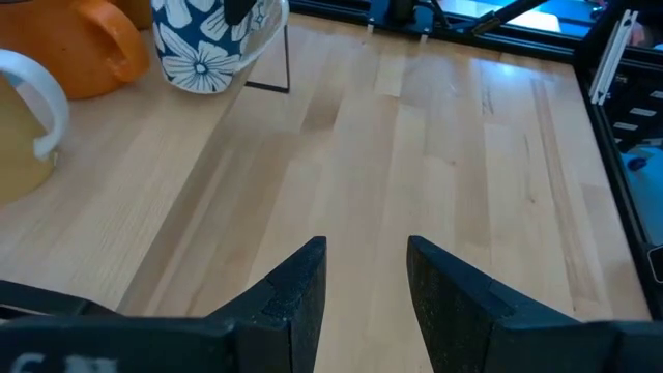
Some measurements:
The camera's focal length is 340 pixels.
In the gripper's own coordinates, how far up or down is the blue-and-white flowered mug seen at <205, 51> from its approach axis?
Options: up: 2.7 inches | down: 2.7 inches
up: 2.7 inches
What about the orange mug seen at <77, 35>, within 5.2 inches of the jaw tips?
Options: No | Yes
No
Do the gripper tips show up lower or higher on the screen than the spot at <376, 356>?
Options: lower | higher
higher
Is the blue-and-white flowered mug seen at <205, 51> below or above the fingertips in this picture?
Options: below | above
above
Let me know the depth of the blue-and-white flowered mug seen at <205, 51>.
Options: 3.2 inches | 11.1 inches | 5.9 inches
11.1 inches
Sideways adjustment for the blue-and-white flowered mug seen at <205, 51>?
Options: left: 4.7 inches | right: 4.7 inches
left: 4.7 inches
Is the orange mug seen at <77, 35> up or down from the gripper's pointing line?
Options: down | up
up
